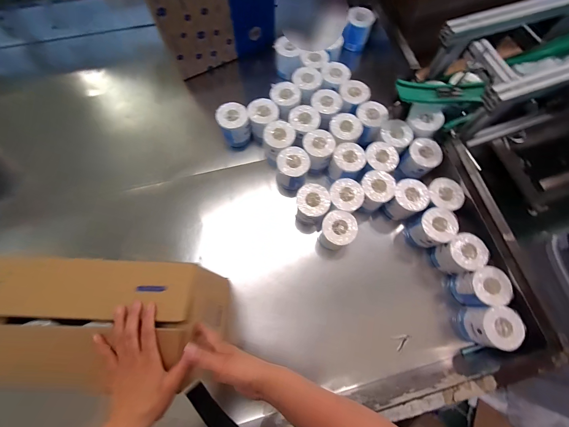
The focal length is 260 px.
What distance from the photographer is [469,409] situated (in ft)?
4.585

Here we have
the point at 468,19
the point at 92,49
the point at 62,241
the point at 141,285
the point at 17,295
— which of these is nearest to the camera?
the point at 141,285

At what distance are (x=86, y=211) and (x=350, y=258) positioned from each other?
3.408ft

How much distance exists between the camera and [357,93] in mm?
878

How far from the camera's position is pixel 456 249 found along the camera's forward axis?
0.723 m

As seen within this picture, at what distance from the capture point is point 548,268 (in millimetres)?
954

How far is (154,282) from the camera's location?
1.493ft

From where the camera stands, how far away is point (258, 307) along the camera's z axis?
826 mm

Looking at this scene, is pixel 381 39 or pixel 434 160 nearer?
pixel 434 160

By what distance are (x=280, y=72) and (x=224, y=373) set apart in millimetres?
1004

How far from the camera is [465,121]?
2.620 feet

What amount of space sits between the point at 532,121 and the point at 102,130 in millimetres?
1699

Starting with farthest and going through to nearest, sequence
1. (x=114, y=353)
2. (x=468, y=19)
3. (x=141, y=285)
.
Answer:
(x=468, y=19)
(x=141, y=285)
(x=114, y=353)

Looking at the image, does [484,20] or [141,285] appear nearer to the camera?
[141,285]

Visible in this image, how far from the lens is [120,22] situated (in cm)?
113.6

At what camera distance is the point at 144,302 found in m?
0.427

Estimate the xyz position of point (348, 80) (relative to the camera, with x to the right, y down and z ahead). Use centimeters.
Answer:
(21.7, -45.3, 89.8)

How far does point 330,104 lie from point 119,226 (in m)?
1.033

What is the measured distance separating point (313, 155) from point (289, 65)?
0.418m

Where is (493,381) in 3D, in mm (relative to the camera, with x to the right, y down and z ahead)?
(454, 365, 574)

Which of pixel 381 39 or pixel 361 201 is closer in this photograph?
pixel 361 201

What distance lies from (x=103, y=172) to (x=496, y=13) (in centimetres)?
146.8

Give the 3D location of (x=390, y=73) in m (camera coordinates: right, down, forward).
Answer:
(0.430, -0.565, 1.066)
